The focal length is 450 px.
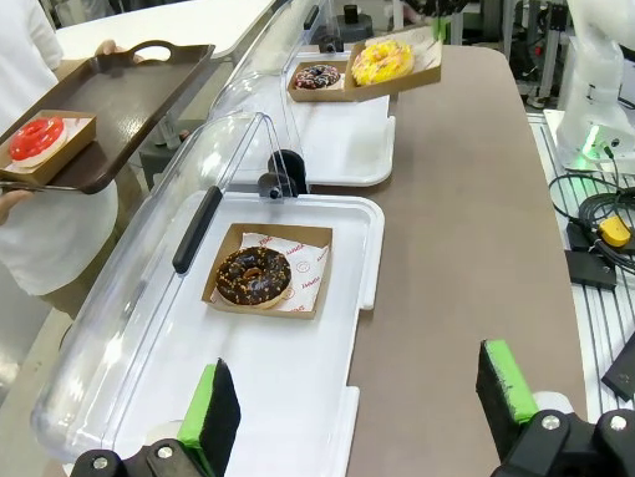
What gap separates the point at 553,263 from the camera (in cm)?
54.6

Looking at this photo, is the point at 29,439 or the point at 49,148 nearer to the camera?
the point at 49,148

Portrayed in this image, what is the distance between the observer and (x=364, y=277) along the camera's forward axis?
1.755 ft

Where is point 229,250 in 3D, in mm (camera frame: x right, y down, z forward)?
(-115, 17, 585)

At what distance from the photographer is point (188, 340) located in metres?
0.51

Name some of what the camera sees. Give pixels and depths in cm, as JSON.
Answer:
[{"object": "chocolate donut", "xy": [252, 274], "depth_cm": 54.9}, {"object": "red donut", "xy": [36, 137], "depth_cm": 46.4}]

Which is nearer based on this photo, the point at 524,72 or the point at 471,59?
the point at 471,59

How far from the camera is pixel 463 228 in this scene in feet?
1.98

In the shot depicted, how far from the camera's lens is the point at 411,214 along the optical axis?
2.074 feet

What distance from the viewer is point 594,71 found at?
757 mm

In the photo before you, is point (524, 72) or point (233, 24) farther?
point (524, 72)

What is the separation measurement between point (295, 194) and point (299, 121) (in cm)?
22.5

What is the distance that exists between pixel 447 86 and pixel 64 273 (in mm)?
829

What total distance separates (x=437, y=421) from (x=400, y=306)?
149 millimetres

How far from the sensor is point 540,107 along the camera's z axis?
7.445 ft

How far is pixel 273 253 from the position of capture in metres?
0.57

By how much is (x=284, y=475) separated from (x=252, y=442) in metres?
0.05

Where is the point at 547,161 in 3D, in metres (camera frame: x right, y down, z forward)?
(0.508, -0.169, 0.899)
